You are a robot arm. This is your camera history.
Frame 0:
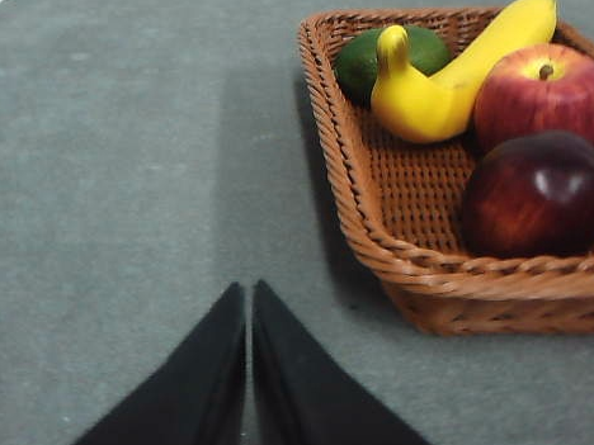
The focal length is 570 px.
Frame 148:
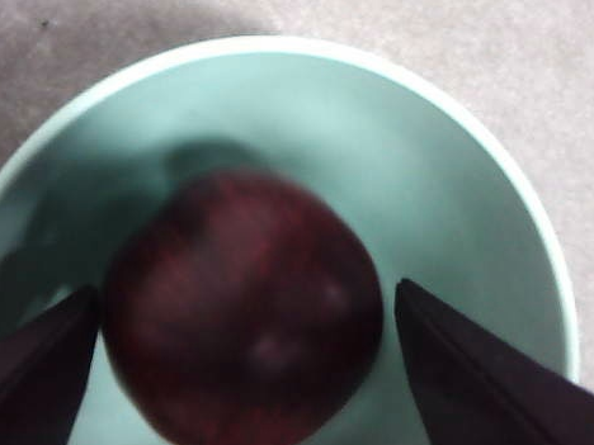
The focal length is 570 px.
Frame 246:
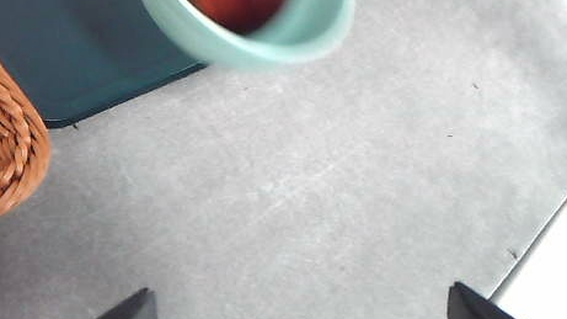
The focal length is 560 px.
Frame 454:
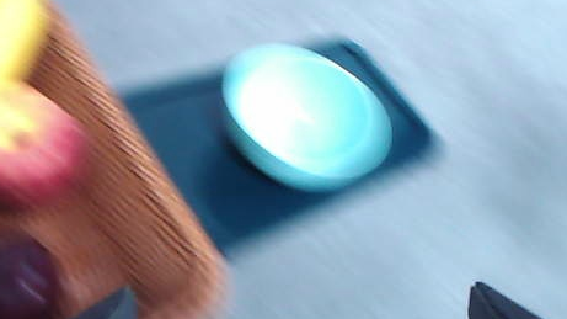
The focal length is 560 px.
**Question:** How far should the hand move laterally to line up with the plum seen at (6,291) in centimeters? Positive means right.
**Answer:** -14.5

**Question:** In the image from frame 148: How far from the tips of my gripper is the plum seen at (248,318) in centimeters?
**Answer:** 2.5

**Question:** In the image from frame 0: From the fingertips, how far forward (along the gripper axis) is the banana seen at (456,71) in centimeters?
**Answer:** 26.2

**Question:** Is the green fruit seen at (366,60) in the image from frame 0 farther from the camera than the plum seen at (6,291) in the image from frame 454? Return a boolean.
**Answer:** true

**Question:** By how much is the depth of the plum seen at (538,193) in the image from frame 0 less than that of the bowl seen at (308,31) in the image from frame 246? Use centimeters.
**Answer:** 8.6

